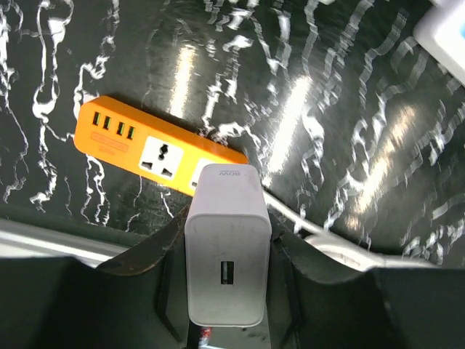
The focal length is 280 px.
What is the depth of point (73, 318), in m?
0.04
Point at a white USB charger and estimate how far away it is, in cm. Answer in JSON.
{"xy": [228, 227], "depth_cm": 10.1}
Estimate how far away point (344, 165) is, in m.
0.29
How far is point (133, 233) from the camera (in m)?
0.33
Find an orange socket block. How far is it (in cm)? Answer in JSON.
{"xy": [123, 136], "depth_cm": 25.0}
